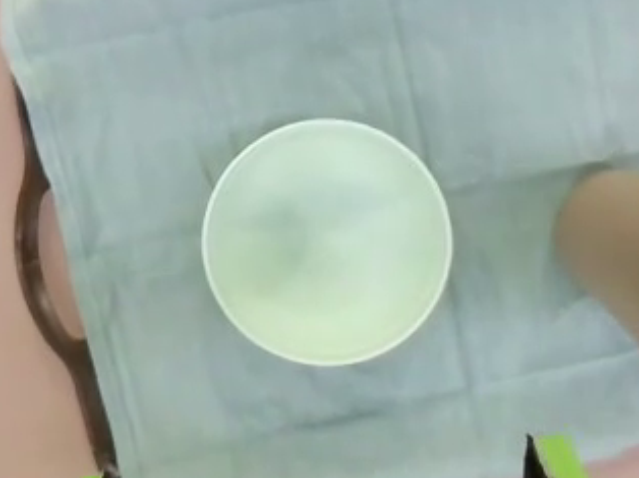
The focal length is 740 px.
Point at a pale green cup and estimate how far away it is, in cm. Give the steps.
Location: (328, 228)
Edge pixels: (202, 243), (450, 243)
Span in pixels = 450 − 202 = 248 px
Real span ≈ 11.8 cm
Depth = focal length × real span / span in pixels = 740 × 11.8 / 248 = 35.2 cm
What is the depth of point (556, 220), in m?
0.365
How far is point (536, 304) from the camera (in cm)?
38.2
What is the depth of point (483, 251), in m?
0.376
